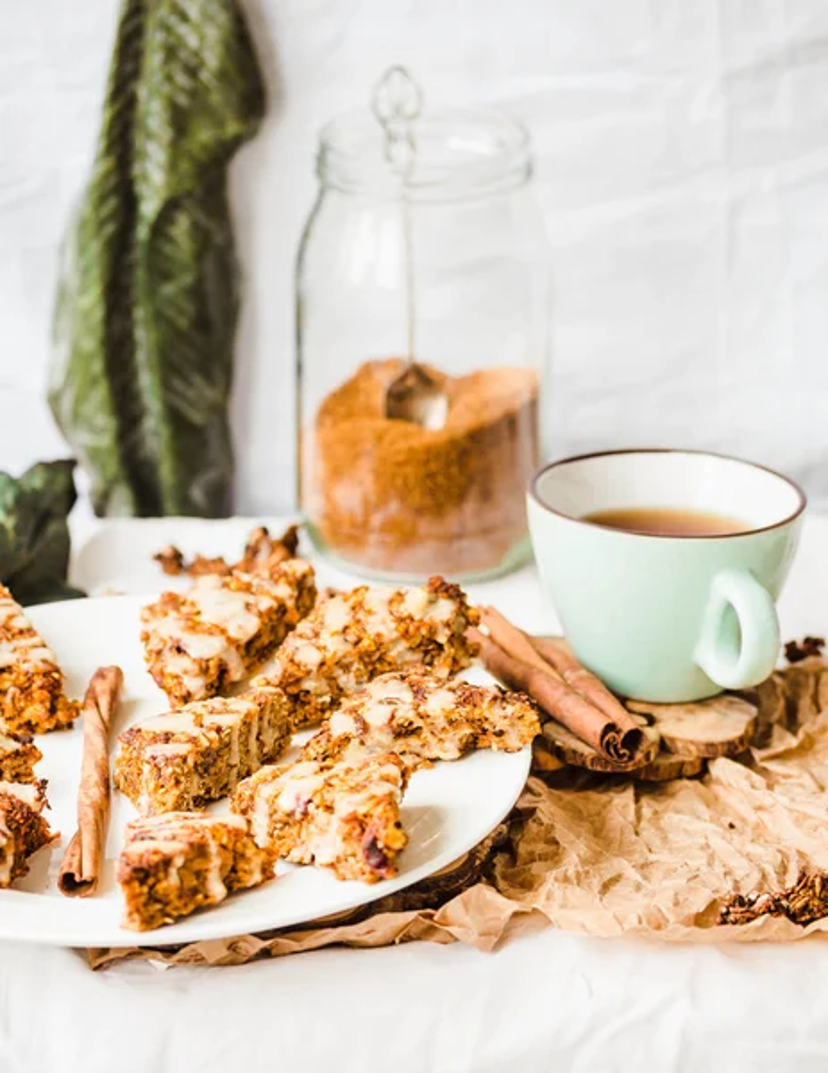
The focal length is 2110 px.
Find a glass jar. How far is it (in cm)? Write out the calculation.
Location: (455, 337)
Opposite edges: (412, 580), (430, 115)
Span in pixels = √((430 − 412)² + (580 − 115)²) = 465 px
True span ≈ 18.9 cm
Depth = focal length × true span ÷ span in pixels = 2110 × 18.9 ÷ 465 = 85.8 cm
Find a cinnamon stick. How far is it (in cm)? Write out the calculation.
Location: (92, 787)
Opposite edges: (79, 896), (108, 667)
Span in pixels = √((108 − 79)² + (896 − 667)²) = 231 px
True span ≈ 6.9 cm
Depth = focal length × true span ÷ span in pixels = 2110 × 6.9 ÷ 231 = 63.0 cm
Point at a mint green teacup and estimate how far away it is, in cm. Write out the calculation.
Location: (666, 578)
Opposite edges: (533, 485), (777, 639)
Span in pixels = √((777 − 533)² + (639 − 485)²) = 289 px
True span ≈ 9.6 cm
Depth = focal length × true span ÷ span in pixels = 2110 × 9.6 ÷ 289 = 70.1 cm
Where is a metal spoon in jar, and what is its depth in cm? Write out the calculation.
Location: (401, 156)
Opposite edges: (394, 67), (419, 424)
Span in pixels = √((419 − 394)² + (424 − 67)²) = 358 px
True span ≈ 14.8 cm
Depth = focal length × true span ÷ span in pixels = 2110 × 14.8 ÷ 358 = 87.2 cm
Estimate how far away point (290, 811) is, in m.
0.611
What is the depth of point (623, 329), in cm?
96.2
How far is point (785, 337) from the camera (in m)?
0.955
